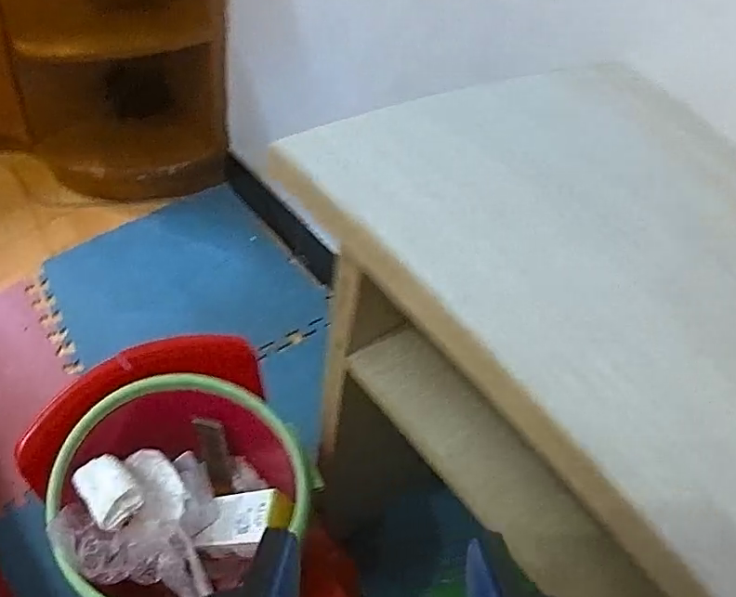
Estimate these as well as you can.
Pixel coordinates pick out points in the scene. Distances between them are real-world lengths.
Straight-line distance, the spot at pixel (x=153, y=212) to the spot at pixel (x=31, y=273): 0.355 m.
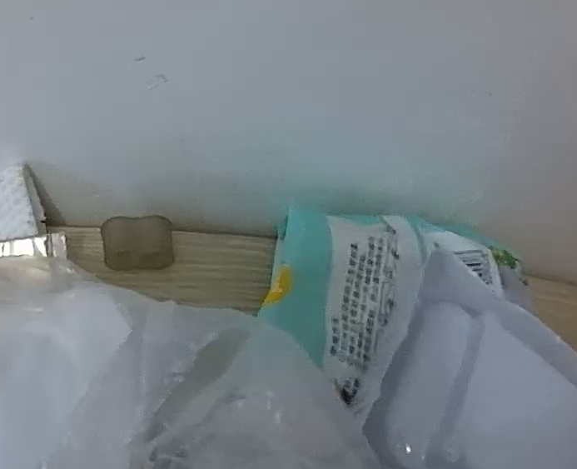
Straight-line distance, the spot at pixel (x=542, y=82) to the spot at pixel (x=216, y=62): 0.118 m.
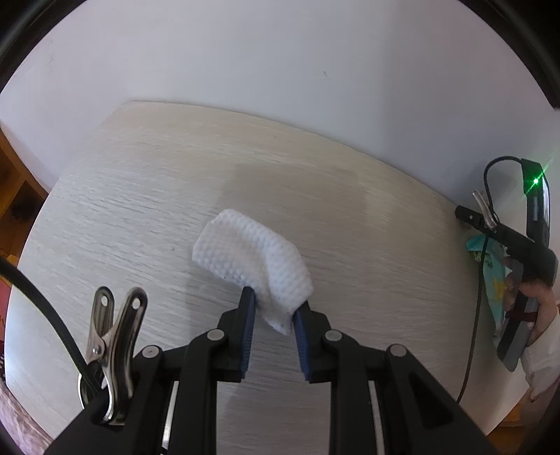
Straight-line distance, the spot at pixel (x=279, y=260) to the spot at pixel (x=204, y=358): 0.068 m.
